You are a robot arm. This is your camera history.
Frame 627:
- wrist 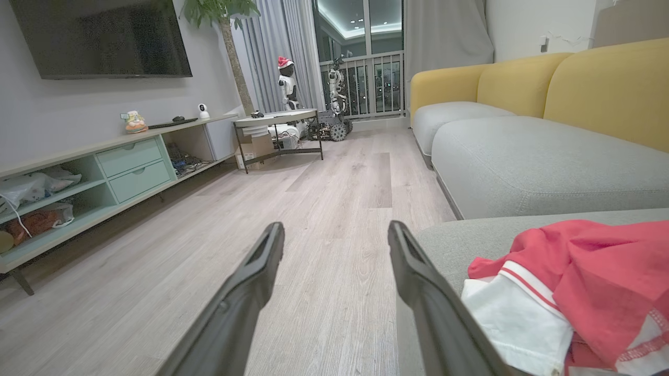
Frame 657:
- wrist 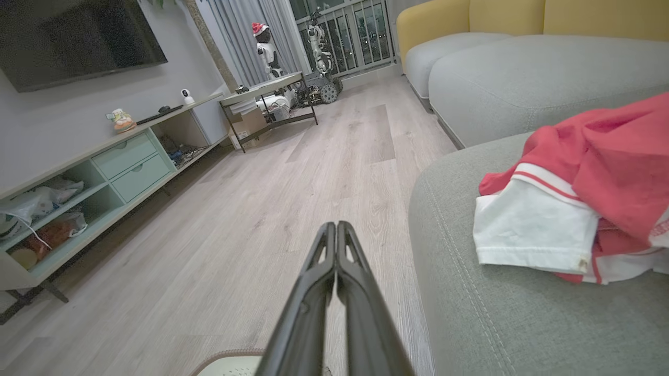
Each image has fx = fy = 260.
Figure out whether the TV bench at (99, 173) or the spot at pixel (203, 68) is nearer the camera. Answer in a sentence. Between the spot at pixel (203, 68) and the TV bench at (99, 173), the lens is nearest to the TV bench at (99, 173).
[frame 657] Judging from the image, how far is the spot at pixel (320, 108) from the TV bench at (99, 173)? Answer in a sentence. The TV bench at (99, 173) lies at a distance from the spot at pixel (320, 108) of about 6.9 ft.
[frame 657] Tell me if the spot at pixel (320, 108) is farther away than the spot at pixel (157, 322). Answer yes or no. Yes
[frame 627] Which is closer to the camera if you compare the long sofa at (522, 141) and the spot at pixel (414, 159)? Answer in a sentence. Looking at the long sofa at (522, 141) and the spot at pixel (414, 159), what sits nearer the lens is the long sofa at (522, 141).
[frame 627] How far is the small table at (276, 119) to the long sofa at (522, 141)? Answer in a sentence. The vector from the small table at (276, 119) to the long sofa at (522, 141) has a length of 5.9 ft.
